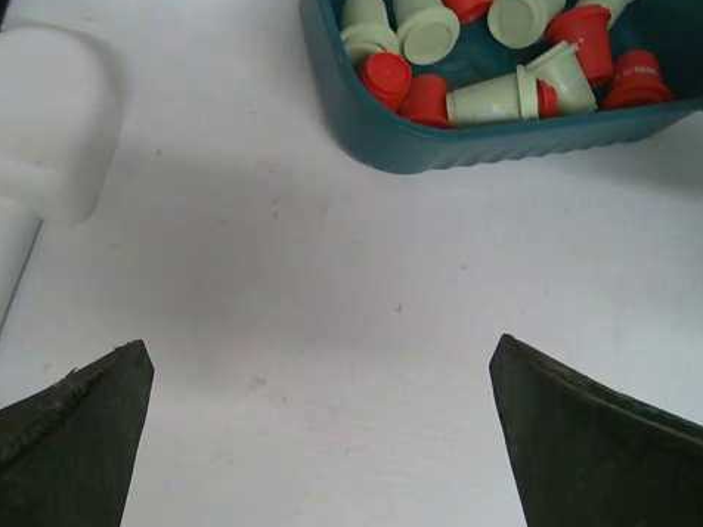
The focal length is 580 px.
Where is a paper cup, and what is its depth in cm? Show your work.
Pixel: (430, 27)
Edge pixels: (399, 39), (443, 4)
Apparent size = √((443 − 399)² + (39 − 4)²) = 56 px
True size ≈ 2.9 cm
Depth = focal length × true size ÷ apparent size = 580 × 2.9 ÷ 56 = 30.0 cm
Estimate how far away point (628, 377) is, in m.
0.309
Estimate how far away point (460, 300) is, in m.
0.307
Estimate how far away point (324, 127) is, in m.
0.325
